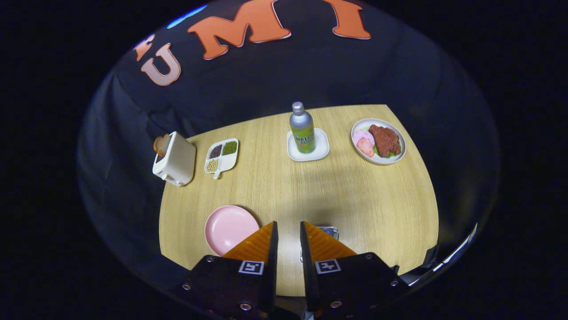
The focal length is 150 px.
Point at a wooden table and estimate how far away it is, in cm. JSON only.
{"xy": [310, 190], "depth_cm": 39.5}
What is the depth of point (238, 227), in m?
0.37
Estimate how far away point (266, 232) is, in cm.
11.7
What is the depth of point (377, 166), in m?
0.38
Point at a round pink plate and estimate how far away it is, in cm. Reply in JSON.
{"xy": [229, 227], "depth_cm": 37.8}
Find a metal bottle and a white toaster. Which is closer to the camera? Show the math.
Metal bottle: at (302, 127), depth ~ 34.6 cm
White toaster: at (175, 159), depth ~ 43.3 cm
Compare the depths: 34.6 < 43.3
Closer to the camera: metal bottle
